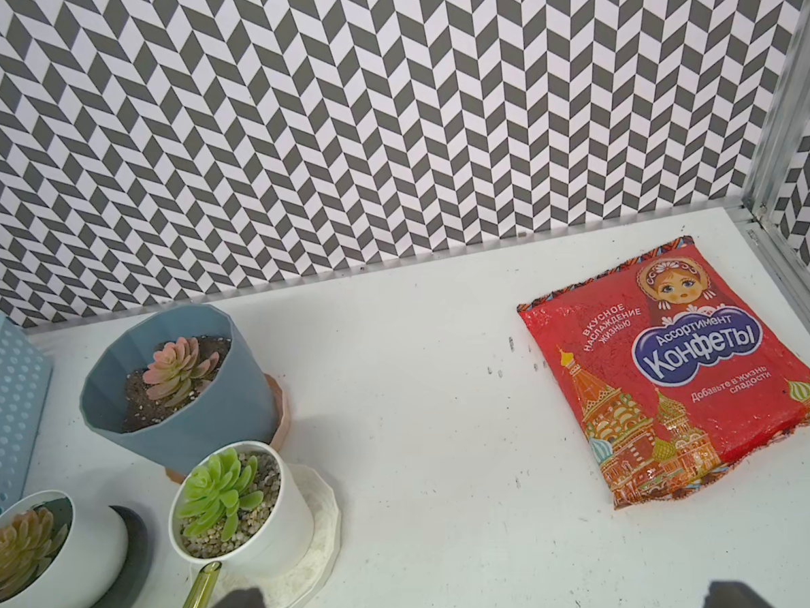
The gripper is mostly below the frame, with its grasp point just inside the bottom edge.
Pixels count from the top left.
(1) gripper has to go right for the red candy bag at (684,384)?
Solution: yes
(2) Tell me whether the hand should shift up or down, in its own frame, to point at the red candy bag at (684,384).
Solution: down
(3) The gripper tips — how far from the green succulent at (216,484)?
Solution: 324 mm
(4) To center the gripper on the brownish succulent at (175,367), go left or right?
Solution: left
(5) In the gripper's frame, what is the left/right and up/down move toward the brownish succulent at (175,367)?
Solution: 263 mm left and 121 mm down
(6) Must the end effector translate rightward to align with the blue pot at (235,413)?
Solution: no
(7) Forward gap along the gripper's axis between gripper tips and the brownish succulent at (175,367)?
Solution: 298 mm
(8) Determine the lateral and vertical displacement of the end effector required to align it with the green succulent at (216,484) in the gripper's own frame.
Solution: 191 mm left and 163 mm down
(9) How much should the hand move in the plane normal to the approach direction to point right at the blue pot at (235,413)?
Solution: 213 mm left and 161 mm down
